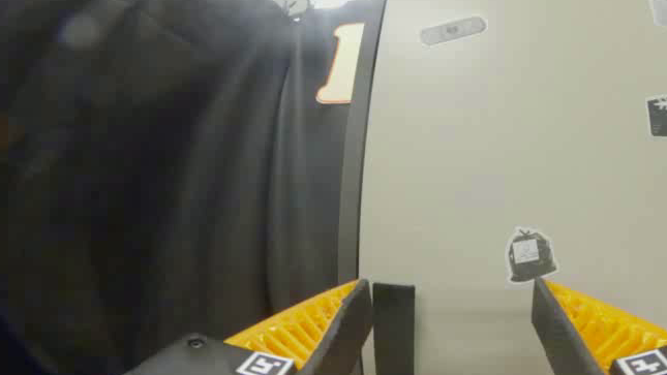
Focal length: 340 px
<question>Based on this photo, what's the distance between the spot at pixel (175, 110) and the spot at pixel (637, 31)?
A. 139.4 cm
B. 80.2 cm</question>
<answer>B. 80.2 cm</answer>
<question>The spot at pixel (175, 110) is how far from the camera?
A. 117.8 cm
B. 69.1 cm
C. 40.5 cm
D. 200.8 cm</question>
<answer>B. 69.1 cm</answer>
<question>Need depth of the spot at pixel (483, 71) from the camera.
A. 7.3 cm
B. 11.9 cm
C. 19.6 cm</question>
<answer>C. 19.6 cm</answer>
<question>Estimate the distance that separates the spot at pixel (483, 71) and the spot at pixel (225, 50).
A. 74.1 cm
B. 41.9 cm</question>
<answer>A. 74.1 cm</answer>
